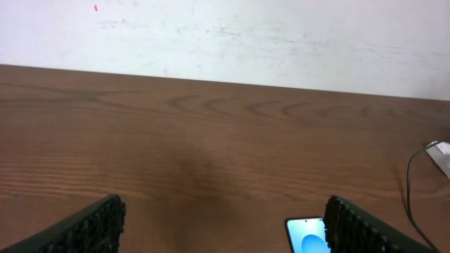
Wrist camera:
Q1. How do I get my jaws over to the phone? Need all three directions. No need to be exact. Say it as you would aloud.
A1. One hundred thirty-five millimetres right, two hundred fifty-five millimetres down, two hundred two millimetres forward

